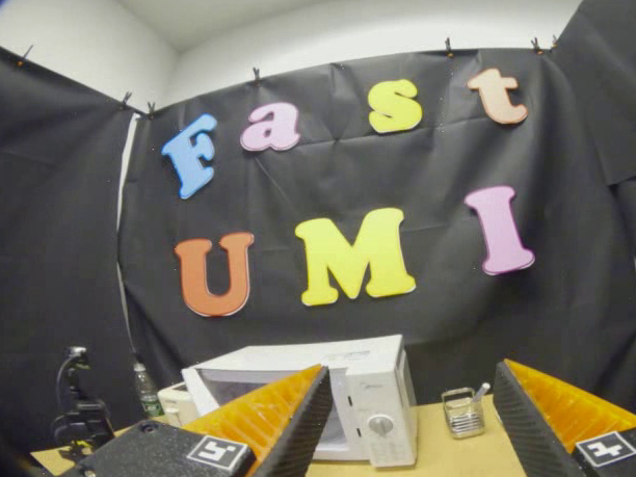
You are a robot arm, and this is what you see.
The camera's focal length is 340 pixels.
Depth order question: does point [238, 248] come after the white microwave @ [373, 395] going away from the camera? Yes
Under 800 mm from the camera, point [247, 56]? No
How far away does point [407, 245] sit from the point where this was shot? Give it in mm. 967 mm
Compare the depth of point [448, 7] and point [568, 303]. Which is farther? Point [448, 7]
